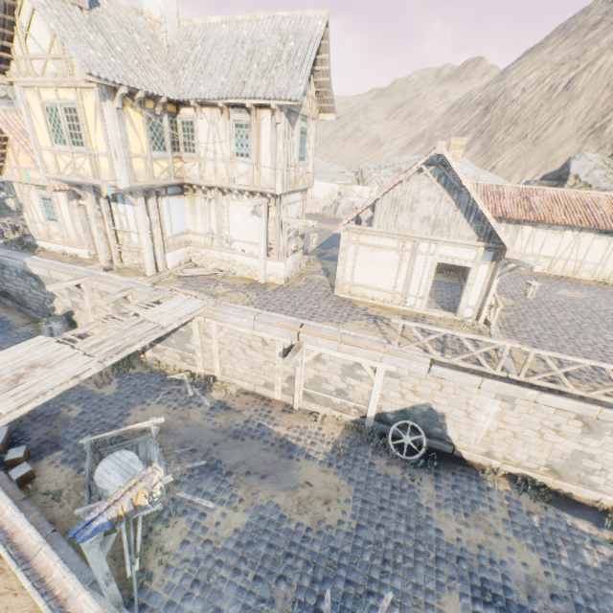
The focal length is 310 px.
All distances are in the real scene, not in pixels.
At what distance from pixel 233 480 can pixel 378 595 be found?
15.0ft

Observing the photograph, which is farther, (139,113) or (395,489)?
(139,113)

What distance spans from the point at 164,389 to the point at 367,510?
8590 mm

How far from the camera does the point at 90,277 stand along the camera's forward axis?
13.2 metres

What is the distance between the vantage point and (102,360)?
26.8 ft

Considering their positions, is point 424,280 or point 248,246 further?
point 248,246

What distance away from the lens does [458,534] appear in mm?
8156

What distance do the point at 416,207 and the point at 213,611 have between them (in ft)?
40.8

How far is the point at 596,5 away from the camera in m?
65.6

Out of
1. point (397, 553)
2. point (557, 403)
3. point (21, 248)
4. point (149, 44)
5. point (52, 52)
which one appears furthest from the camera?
point (21, 248)

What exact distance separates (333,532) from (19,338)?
53.2 feet

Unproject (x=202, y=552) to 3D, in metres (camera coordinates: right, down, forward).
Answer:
(-2.52, 5.96, 7.43)

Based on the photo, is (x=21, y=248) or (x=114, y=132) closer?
(x=114, y=132)

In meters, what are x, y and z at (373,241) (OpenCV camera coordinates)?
(2.61, -2.54, 12.03)

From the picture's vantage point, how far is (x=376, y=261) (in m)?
12.3

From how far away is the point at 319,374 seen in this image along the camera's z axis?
36.3 feet

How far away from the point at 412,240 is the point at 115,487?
1154 centimetres

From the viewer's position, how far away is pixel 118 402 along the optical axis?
11461 millimetres

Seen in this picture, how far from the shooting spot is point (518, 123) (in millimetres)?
51250

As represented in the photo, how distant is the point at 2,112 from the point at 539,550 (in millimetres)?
24163

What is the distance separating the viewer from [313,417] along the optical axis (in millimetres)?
11469

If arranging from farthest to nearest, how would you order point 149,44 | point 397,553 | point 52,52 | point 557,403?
point 149,44
point 52,52
point 557,403
point 397,553

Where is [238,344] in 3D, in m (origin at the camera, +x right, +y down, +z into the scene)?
(-2.60, 1.46, 11.81)
